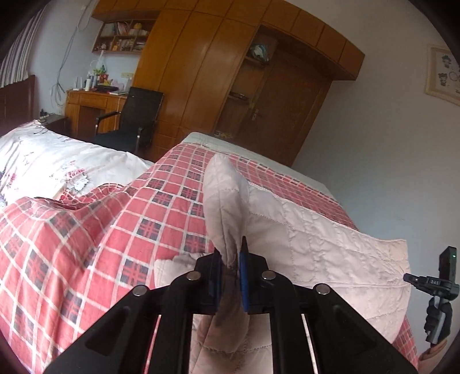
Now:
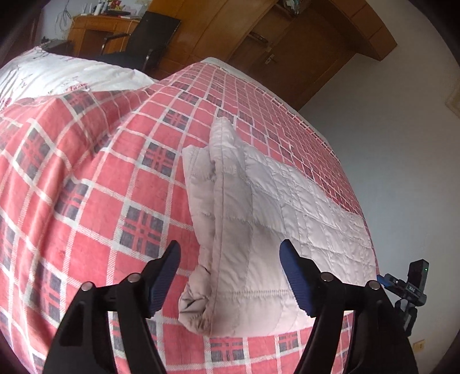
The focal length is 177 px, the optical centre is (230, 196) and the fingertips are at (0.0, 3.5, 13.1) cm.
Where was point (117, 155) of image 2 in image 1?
[100, 273]
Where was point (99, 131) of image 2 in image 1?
[85, 249]
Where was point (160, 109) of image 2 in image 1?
[135, 220]
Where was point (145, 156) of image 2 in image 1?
[122, 273]
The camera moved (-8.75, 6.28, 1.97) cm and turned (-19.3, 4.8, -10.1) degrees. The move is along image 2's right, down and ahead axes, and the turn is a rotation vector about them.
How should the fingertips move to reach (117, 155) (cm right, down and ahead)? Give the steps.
In image 1: (100, 273)
Lens distortion: too large to triangulate
Estimated depth ≈ 18.0 cm
Right of the camera ≈ -13.7 cm
Down from the camera ≈ -5.0 cm
From the fingertips = (right, down, depth) − fingertips = (-13.7, -5.0, 18.0) − (0.0, 3.5, 13.1) = (-13.7, -8.5, 4.9) cm
Would closing now pinch that exact spot? no
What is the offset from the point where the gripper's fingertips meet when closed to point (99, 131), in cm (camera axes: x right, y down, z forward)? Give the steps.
In image 1: (85, 249)
Lens distortion: too large to triangulate
Estimated depth ≈ 18.4 cm
Right of the camera ≈ -18.2 cm
Down from the camera ≈ -8.9 cm
From the fingertips = (right, down, depth) − fingertips = (-18.2, -8.9, 18.4) − (0.0, 3.5, 13.1) = (-18.2, -12.4, 5.3) cm
Would closing now pinch that exact spot? no
